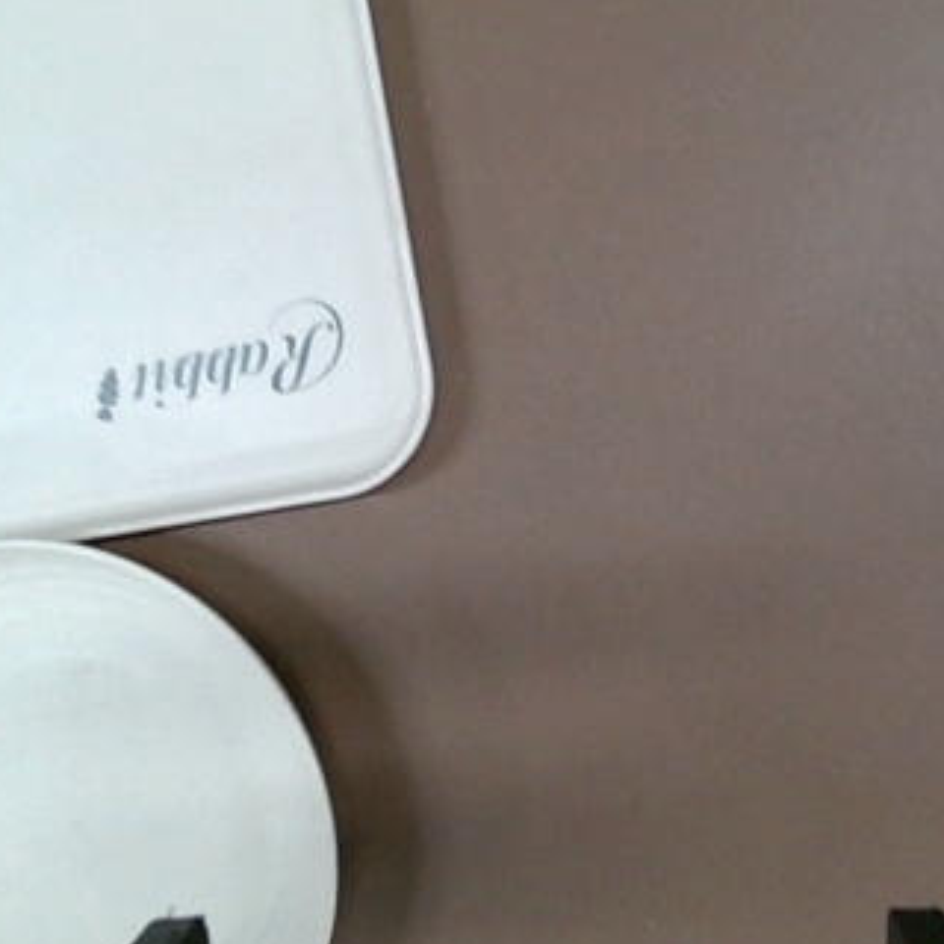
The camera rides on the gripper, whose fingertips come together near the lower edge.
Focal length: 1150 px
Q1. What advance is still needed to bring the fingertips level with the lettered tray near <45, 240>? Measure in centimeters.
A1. 22.0cm

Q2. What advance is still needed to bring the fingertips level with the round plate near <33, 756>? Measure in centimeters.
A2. 21.8cm

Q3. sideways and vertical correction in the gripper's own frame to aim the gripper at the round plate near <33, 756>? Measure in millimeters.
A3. left 188mm, down 46mm

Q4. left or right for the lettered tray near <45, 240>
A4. left

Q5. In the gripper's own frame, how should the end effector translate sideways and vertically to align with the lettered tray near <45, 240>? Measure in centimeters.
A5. left 17.5cm, up 12.5cm

